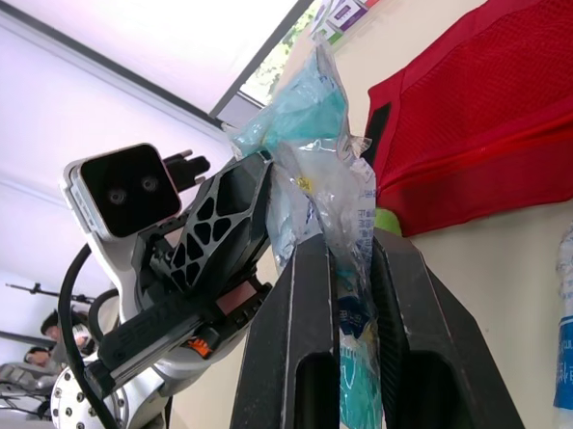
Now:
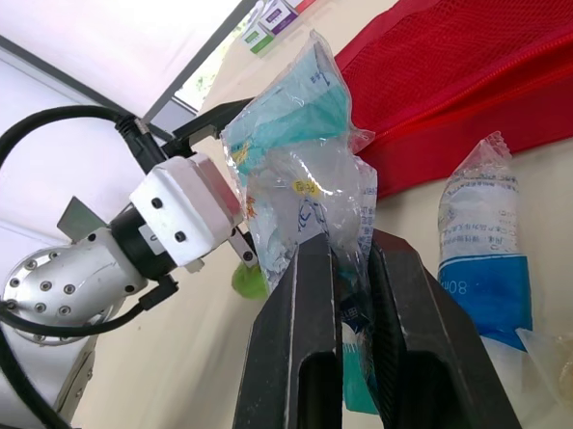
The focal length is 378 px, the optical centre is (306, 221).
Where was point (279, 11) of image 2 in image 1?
[348, 7]
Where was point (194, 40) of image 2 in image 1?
[257, 36]
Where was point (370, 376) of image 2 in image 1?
on the gripper
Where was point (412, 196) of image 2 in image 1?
[517, 225]
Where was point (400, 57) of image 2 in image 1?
[497, 64]
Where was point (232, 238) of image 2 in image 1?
hidden
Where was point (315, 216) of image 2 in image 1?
moved
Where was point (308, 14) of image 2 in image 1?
[378, 9]
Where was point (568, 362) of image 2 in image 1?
out of view
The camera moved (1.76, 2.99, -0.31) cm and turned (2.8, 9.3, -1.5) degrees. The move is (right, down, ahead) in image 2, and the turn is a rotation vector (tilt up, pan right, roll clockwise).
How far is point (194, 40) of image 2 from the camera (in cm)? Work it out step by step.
Same point in image 1: (257, 36)
Lens distortion: small
Without the rotation = (257, 36) rotated by (-2.8, -9.3, 1.5) degrees = (199, 51)
Parallax in y = 51 − 40 = 11 px
Pixels from centre = 51 − 221 = -170 px
Depth = (focal length × move down − pixels from centre × move ahead) / parallax = (378 × 2.99 − (-170) × (-0.31)) / 11 = (1130.22 − 52.7) / 11 = 1077.52 / 11 = 98.0 cm
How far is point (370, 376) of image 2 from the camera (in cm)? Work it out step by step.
Same point in image 1: it moves with the camera, so can't triangulate
Estimated depth ≈ 7.7 cm
